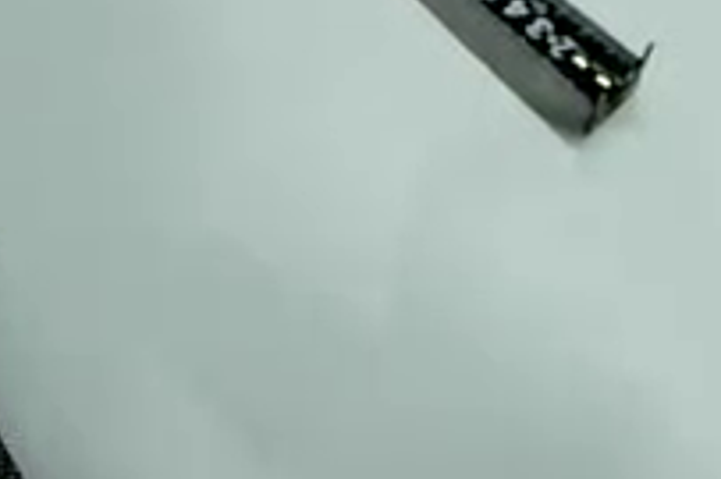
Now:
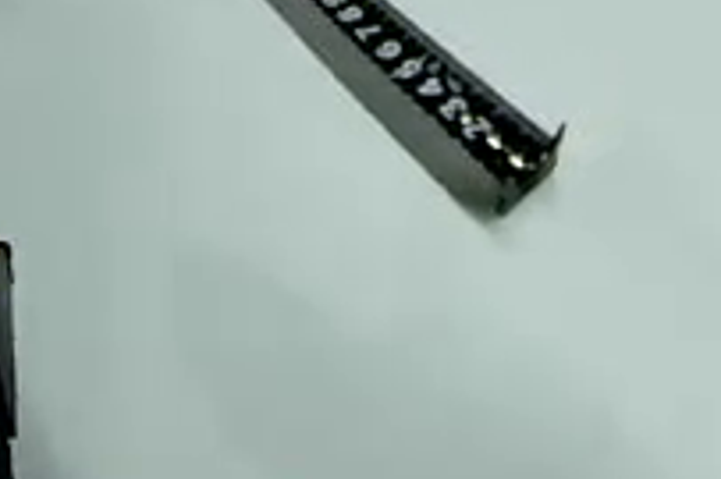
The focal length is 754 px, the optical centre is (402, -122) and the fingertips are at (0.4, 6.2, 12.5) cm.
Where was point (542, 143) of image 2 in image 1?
[628, 63]
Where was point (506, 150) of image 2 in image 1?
[593, 69]
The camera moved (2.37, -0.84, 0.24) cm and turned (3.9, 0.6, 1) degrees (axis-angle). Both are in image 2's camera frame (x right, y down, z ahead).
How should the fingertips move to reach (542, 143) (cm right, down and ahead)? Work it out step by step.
In image 1: (628, 63)
Lens distortion: noticeable, but triangulation still works here
Corrected for the turn = (628, 63) rotated by (-3.9, -0.6, -1) degrees = (627, 114)
Disparity in x = 627 − 542 = 85 px
Pixels from centre = 627 − 402 = 225 px
Depth = (focal length × move right − pixels from centre × move ahead) ÷ disparity = (754 × 2.37 − 225 × 0.24) ÷ 85 = (1786.98 − 54) ÷ 85 = 1732.98 ÷ 85 = 20.4 cm
Right of the camera ≈ 4.0 cm
Down from the camera ≈ 7.7 cm
Offset = (right, down, depth) − fingertips = (4.0, 7.7, 20.4) − (0.4, 6.2, 12.5) = (3.6, 1.5, 7.9) cm
Between the fingers? no
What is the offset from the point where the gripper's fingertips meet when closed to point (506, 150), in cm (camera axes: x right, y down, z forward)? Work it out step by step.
In image 1: (593, 69)
Lens distortion: noticeable, but triangulation still works here
Corrected for the turn = (593, 69) rotated by (-3.9, -0.6, -1) degrees = (592, 121)
Disparity in x = 592 − 506 = 86 px
Pixels from centre = 592 − 402 = 190 px
Depth = (focal length × move right − pixels from centre × move ahead) ÷ disparity = (754 × 2.37 − 190 × 0.24) ÷ 86 = (1786.98 − 45.6) ÷ 86 = 1741.38 ÷ 86 = 20.2 cm
Right of the camera ≈ 2.9 cm
Down from the camera ≈ 7.7 cm
Offset = (right, down, depth) − fingertips = (2.9, 7.7, 20.2) − (0.4, 6.2, 12.5) = (2.5, 1.5, 7.7) cm
Between the fingers? no
